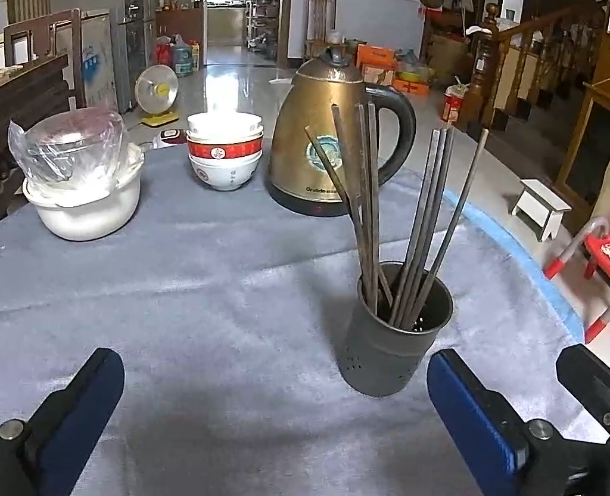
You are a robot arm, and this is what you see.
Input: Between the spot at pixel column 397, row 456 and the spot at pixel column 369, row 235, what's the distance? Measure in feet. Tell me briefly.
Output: About 0.6 ft, straight-line.
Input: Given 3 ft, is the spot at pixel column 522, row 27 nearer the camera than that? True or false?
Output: False.
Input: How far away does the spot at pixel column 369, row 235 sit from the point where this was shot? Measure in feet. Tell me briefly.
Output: 0.9 ft or so.
